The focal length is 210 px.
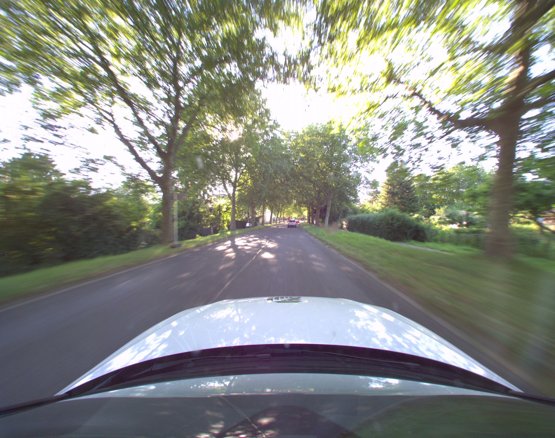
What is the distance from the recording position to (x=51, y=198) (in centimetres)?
1046

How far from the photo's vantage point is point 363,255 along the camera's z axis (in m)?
7.47

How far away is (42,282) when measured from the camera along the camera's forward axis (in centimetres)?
475

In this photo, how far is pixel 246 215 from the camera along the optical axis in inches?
3068

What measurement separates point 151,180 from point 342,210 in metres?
45.0

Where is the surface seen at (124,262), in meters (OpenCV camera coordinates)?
(-5.34, 1.48, 7.05)

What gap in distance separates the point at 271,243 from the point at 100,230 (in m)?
11.5

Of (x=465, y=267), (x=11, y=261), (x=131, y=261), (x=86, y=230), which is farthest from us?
(x=86, y=230)

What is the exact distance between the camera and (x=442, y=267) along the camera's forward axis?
558 cm

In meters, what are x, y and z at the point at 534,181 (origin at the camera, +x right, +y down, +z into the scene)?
(17.36, -2.43, 14.24)

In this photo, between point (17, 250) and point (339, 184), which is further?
point (339, 184)

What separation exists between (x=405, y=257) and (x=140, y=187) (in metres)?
15.8

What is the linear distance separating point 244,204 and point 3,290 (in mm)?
39722

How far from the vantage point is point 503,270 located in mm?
4921

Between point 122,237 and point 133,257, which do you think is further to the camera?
point 122,237

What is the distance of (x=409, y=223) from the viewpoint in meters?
20.8

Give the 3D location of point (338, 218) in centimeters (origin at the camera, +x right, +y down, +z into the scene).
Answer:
(1369, 17, 4966)

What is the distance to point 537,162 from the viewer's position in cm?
1076

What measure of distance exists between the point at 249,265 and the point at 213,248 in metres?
5.06

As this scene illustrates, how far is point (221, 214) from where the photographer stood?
38.7 m

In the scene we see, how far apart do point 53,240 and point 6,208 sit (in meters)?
2.31

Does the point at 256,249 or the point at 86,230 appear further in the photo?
the point at 86,230

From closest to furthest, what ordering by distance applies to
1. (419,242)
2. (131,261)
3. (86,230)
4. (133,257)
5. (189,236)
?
1. (131,261)
2. (133,257)
3. (86,230)
4. (419,242)
5. (189,236)
